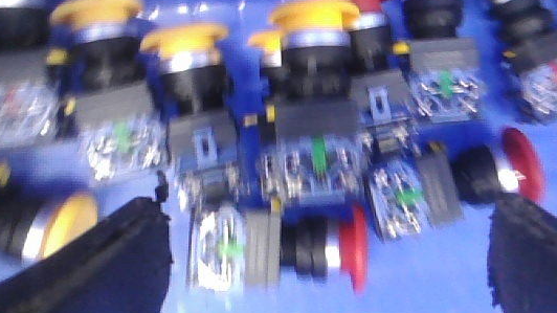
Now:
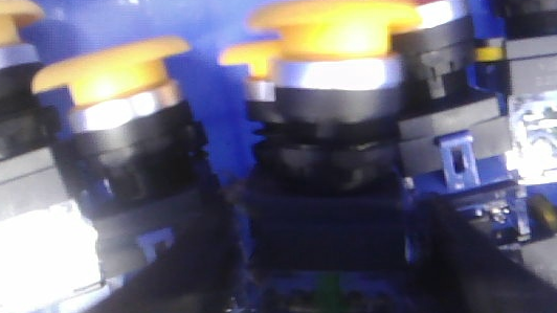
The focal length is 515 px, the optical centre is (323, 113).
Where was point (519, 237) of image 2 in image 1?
[415, 154]
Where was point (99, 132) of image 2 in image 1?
[175, 74]
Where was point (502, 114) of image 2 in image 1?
[405, 81]
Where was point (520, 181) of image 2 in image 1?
[415, 122]
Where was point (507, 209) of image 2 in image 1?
[406, 137]
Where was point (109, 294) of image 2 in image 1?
on the gripper
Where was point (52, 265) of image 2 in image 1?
[139, 150]
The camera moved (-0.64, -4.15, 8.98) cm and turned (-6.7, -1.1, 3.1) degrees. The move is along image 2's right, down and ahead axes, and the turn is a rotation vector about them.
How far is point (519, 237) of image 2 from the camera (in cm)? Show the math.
In image 1: (415, 154)
Lens distortion: small
Without the rotation = (415, 154) rotated by (6.7, 1.1, -3.1) degrees = (426, 88)
Parallax in y = 88 - 237 = -149 px
Pixels from centre = 88 - 113 = -25 px
Depth = (focal length × move down - pixels from centre × move ahead) / parallax = (515 × (-4.15) - (-25) × 8.98) / (-149) = (-2137.25 - (-224.5)) / (-149) = -1912.75 / (-149) = 12.8 cm
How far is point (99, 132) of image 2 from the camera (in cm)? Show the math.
In image 1: (175, 74)
Lens distortion: small
Without the rotation = (175, 74) rotated by (6.7, 1.1, -3.1) degrees = (180, 21)
Parallax in y = 21 - 132 = -111 px
Pixels from centre = 21 - 113 = -92 px
Depth = (focal length × move down - pixels from centre × move ahead) / parallax = (515 × (-4.15) - (-92) × 8.98) / (-111) = (-2137.25 - (-826.16)) / (-111) = -1311.09 / (-111) = 11.8 cm
